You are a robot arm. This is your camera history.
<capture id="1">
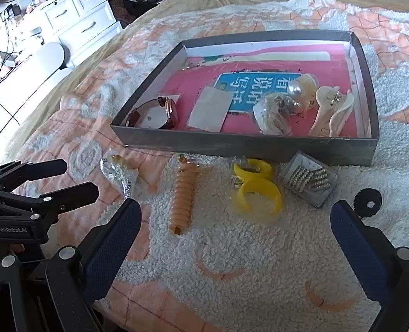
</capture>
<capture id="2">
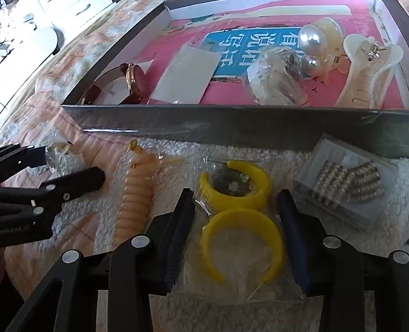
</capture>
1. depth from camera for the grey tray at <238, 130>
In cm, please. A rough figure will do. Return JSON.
{"answer_cm": 13}
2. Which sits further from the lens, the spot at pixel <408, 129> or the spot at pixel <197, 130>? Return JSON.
{"answer": "spot at pixel <197, 130>"}
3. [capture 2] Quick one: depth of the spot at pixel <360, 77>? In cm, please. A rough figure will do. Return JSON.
{"answer_cm": 11}
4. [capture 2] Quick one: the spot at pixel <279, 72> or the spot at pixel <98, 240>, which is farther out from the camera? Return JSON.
{"answer": "spot at pixel <98, 240>"}
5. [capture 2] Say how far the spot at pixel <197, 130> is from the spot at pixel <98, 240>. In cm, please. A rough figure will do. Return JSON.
{"answer_cm": 10}
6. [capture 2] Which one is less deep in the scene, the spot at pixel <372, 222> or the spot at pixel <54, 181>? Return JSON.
{"answer": "spot at pixel <372, 222>"}
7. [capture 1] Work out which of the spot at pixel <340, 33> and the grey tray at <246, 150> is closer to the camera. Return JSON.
{"answer": "grey tray at <246, 150>"}
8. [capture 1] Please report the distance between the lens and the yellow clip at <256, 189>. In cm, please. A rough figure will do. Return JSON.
{"answer_cm": 20}
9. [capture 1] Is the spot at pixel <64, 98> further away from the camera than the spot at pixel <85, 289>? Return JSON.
{"answer": true}
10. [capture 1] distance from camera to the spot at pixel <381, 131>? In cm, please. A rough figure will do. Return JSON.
{"answer_cm": 20}
